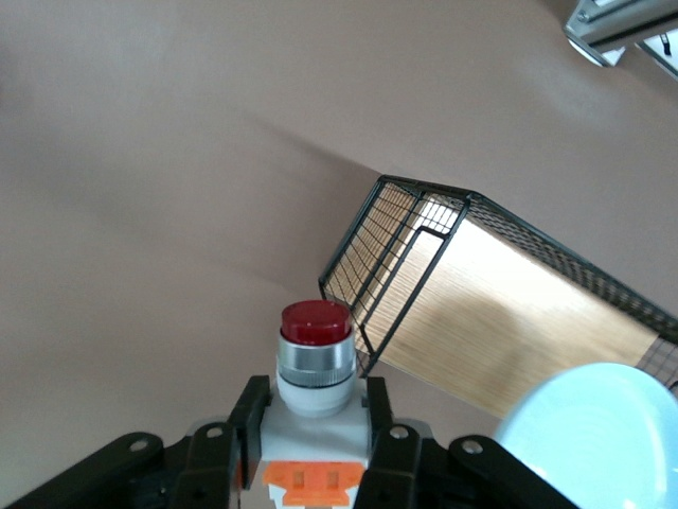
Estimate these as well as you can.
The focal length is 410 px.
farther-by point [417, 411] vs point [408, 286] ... 8.5 inches.
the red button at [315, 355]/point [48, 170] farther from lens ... Point [48, 170].
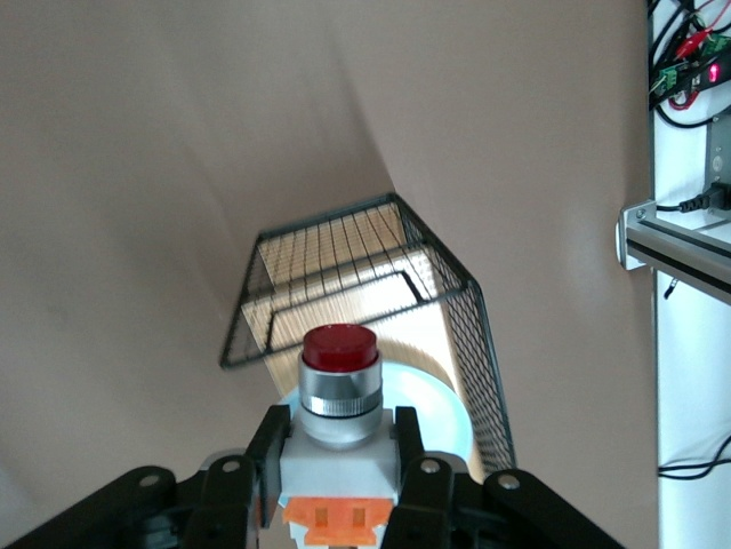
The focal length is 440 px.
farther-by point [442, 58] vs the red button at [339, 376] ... 12.0 inches.
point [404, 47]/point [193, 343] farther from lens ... Point [193, 343].
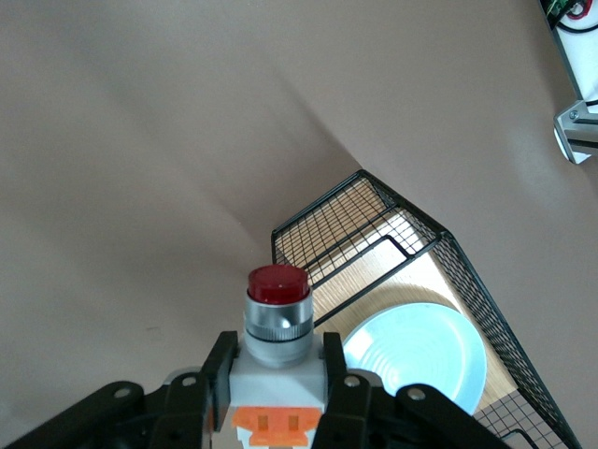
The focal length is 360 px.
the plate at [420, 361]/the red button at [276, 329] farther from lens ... The plate.
